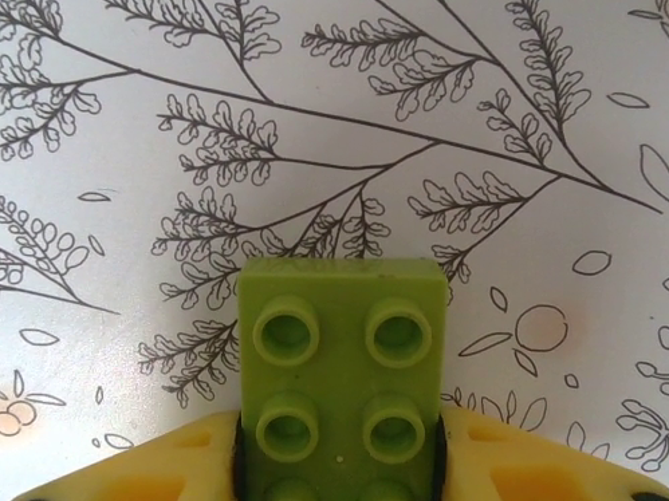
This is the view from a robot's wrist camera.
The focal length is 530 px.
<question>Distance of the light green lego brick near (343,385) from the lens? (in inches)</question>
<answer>3.2 inches.</answer>
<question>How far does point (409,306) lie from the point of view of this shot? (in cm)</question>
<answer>7.7 centimetres.</answer>
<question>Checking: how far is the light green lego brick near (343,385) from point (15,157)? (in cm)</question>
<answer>6.3 centimetres.</answer>
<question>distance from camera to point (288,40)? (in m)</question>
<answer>0.078 metres.</answer>
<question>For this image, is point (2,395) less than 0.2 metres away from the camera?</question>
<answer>Yes.</answer>
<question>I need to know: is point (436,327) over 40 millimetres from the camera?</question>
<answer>Yes.</answer>
